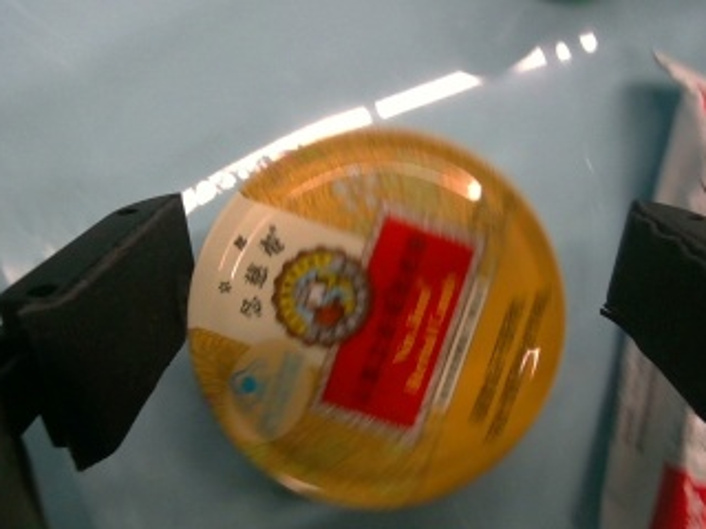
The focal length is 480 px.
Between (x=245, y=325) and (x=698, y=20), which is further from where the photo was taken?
(x=698, y=20)

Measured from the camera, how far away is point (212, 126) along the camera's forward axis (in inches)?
4.34

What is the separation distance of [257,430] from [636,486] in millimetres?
83

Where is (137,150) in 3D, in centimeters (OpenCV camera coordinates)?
(-4.8, -2.6, 10.9)

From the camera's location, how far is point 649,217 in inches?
3.04

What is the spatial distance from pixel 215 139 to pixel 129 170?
0.066ft

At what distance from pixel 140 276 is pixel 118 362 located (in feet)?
0.043

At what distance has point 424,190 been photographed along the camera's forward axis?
8.1 cm

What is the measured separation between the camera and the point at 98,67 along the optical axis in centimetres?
10.9

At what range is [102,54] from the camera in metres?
0.109

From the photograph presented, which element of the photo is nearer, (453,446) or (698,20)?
(453,446)

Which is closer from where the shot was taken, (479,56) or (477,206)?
(477,206)

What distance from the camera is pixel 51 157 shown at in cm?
10.8

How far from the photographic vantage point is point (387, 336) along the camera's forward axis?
0.080 m

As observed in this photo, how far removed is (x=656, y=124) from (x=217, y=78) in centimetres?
10.8

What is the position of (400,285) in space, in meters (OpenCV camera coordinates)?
(0.008, 0.004, 0.081)

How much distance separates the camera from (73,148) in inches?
4.26
